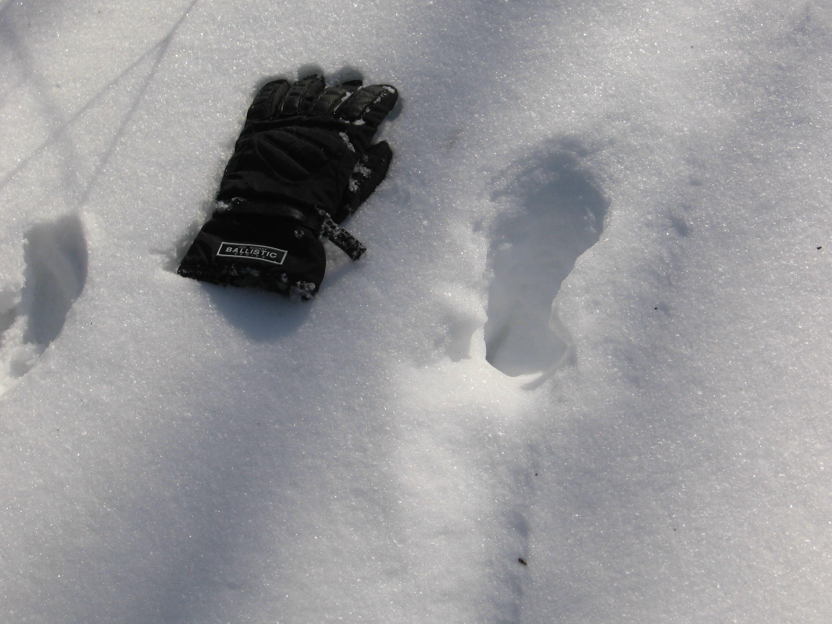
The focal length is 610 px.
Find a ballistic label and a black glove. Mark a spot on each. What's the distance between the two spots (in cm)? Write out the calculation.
Ballistic label: pixel (252, 252), depth ≈ 62.3 cm
Black glove: pixel (293, 185), depth ≈ 63.8 cm
Offset across the image ≈ 8.1 cm
Depth offset = 63.8 − 62.3 = 1.5 cm
Straight-line distance = √(offset across the image² + depth offset²) = √(8.1² + 1.5²) = 8.2 cm
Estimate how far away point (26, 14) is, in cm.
75.2
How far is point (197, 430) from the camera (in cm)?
60.3
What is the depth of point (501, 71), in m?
0.690
